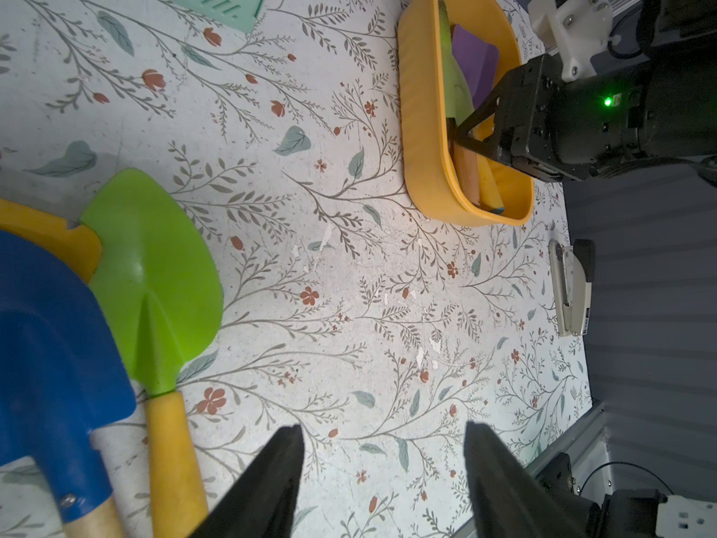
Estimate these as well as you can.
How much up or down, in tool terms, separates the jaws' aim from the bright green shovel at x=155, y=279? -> Up: 0.009 m.
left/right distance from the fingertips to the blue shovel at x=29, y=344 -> Left: 0.151 m.
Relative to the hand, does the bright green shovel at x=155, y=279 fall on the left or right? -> Left.
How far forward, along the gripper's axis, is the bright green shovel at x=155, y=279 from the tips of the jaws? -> About 0.082 m.
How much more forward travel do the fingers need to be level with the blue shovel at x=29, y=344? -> About 0.040 m.
